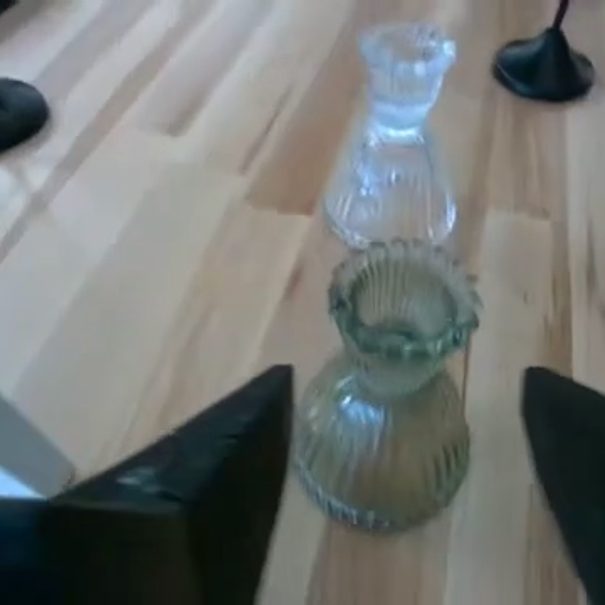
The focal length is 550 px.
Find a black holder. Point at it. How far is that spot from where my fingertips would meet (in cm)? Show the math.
Where the fingertips would meet: at (412, 402), depth ≈ 11.0 cm
Black holder: at (543, 69), depth ≈ 36.3 cm
Ahead = object depth - fingertip depth = 36.3 - 11.0 = 25.3 cm
Right of the fingertips ≈ 11.2 cm
Down from the fingertips ≈ -17.8 cm
Total distance = sqrt(ahead^2 + right^2 + down^2) = sqrt(25.3^2 + 11.2^2 + (-17.8)^2) = 32.9 cm
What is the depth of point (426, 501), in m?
0.190
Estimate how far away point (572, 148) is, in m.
0.333
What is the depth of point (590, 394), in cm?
9.1
